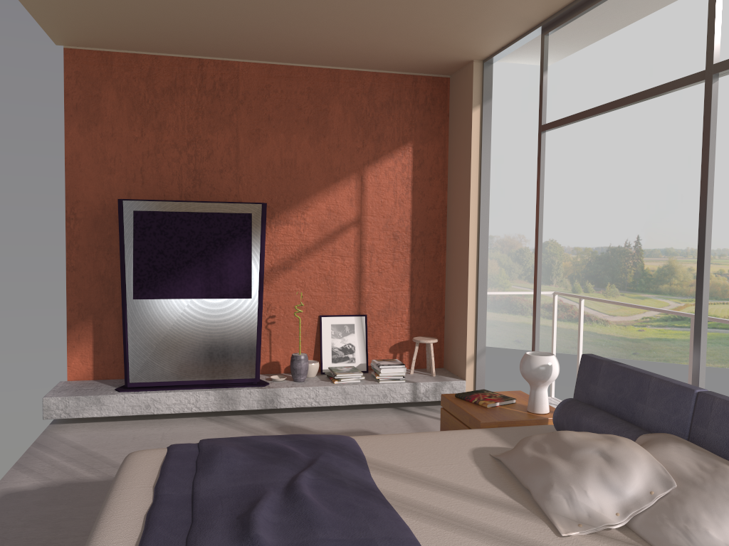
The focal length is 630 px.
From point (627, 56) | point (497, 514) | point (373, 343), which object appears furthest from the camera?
point (627, 56)

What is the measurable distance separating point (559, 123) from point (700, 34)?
18.7 meters

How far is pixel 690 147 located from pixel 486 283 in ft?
56.7

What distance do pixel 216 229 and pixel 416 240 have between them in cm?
195

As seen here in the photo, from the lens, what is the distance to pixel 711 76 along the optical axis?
10.00 feet

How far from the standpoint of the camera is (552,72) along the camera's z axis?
21.6 metres

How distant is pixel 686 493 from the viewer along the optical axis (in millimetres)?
2128

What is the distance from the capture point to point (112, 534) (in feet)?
6.87

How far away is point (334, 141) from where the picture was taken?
234 inches

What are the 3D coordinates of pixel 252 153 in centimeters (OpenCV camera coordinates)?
(-103, -110, 578)

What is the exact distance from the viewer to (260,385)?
5.42 meters

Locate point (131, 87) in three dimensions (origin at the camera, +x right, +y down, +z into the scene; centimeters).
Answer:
(-204, -162, 551)

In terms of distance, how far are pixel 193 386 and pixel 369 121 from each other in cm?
291

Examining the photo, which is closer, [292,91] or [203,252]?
[203,252]

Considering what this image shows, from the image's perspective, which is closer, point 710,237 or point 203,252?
point 710,237

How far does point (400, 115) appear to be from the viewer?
6081 millimetres

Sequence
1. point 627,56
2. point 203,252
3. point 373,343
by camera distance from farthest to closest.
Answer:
1. point 627,56
2. point 373,343
3. point 203,252

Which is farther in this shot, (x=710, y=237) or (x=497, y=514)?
(x=710, y=237)

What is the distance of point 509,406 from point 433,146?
3.14 meters

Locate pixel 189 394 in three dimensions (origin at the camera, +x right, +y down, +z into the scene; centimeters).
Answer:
(-144, 101, 521)

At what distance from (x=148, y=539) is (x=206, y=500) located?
12.2 inches

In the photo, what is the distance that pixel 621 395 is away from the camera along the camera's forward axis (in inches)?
119

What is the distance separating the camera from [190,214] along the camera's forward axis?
530 cm
